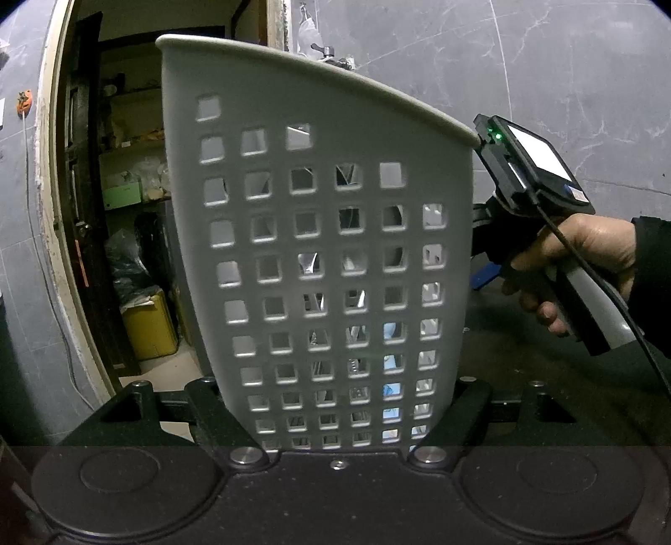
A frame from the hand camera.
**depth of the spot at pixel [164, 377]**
54.6 in

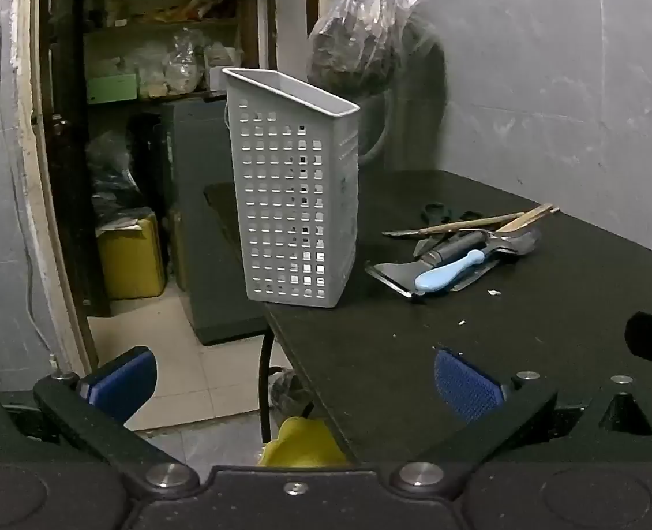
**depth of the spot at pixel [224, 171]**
50.8 in

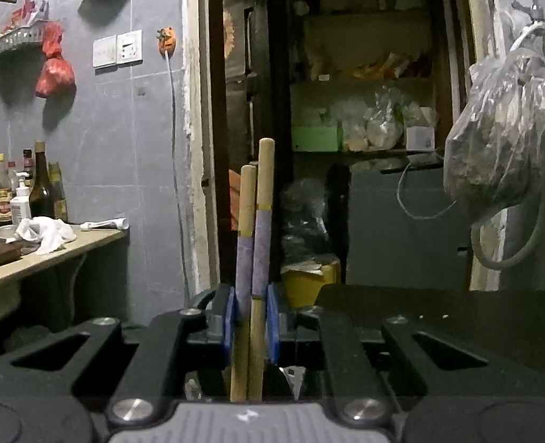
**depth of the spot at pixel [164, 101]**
38.3 in

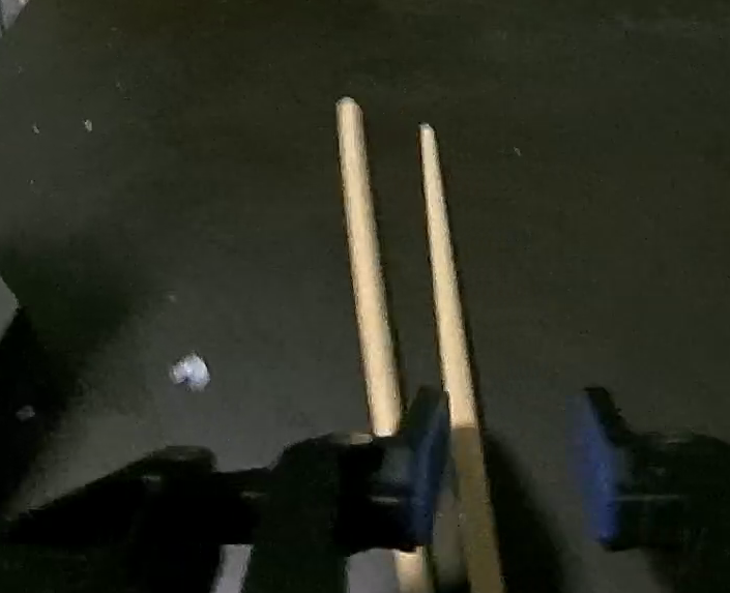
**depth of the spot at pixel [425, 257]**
9.0 in

